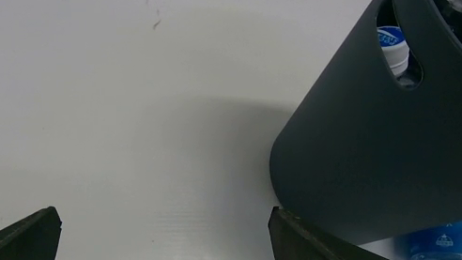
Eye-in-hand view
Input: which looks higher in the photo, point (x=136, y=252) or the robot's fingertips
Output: The robot's fingertips.
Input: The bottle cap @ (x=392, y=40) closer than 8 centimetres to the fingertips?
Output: No.
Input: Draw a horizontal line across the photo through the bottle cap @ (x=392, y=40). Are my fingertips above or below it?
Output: Below.
